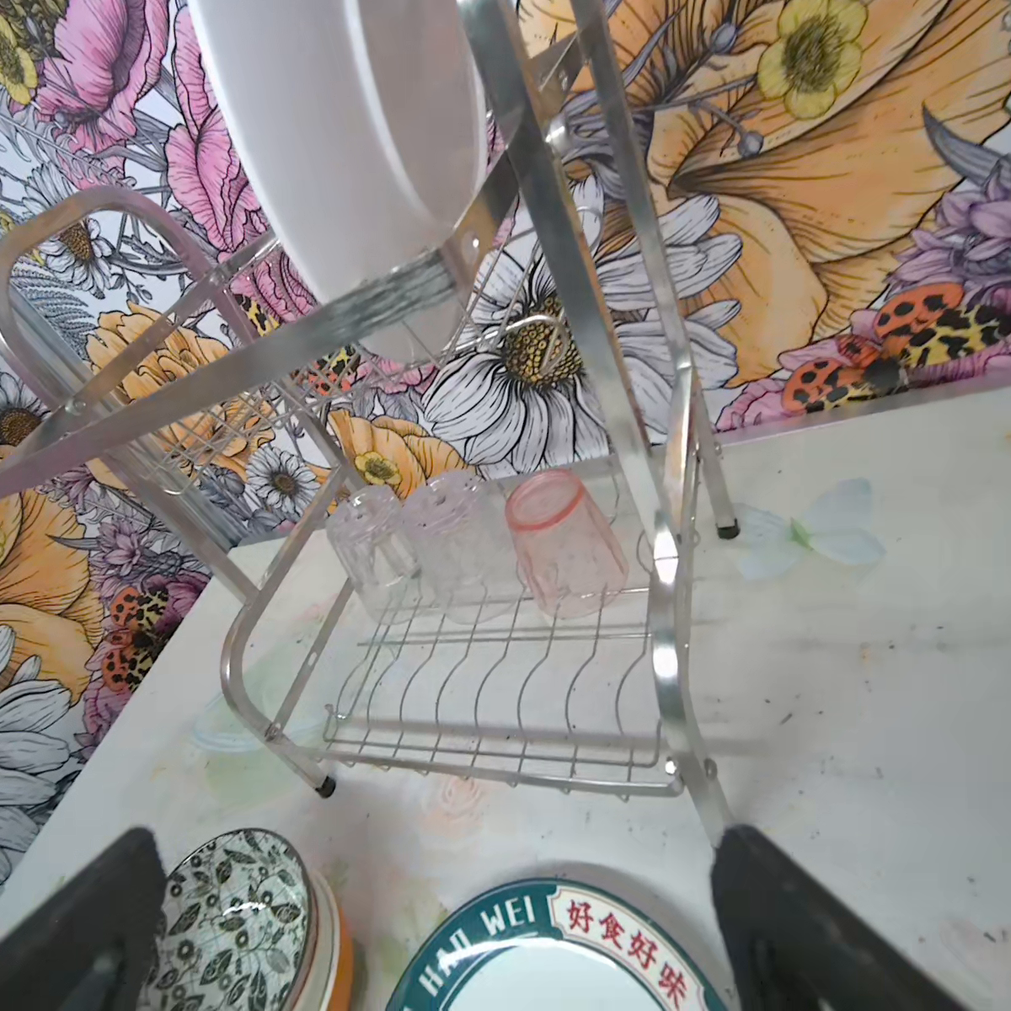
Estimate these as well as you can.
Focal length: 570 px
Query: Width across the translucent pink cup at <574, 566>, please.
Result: 2.6 inches
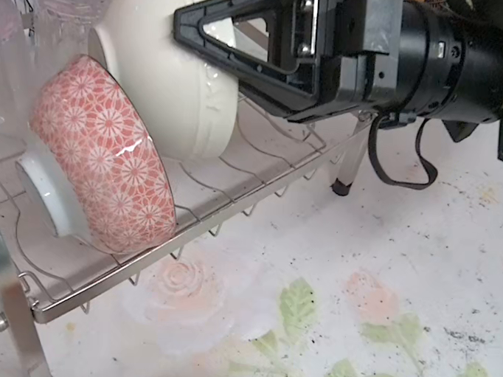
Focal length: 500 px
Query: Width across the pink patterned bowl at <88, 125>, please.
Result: 1.8 inches
